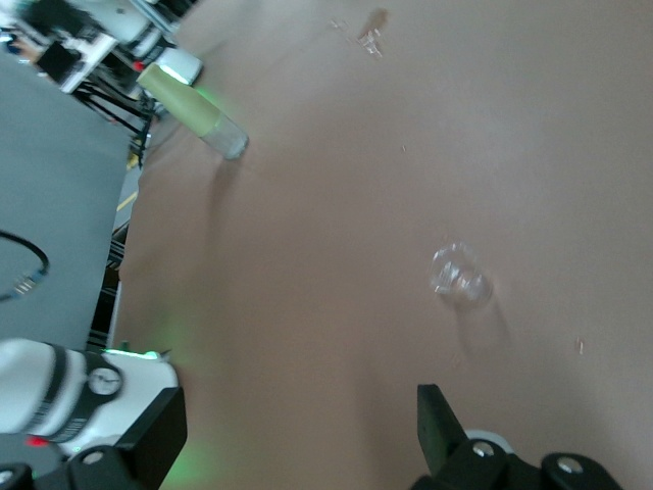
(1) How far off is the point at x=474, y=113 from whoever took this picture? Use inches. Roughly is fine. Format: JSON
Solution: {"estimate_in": 21}
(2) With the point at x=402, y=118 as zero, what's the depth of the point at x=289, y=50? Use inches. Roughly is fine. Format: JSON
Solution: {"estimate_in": 14}
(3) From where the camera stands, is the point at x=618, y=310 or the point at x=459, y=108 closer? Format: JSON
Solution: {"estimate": "point at x=618, y=310"}
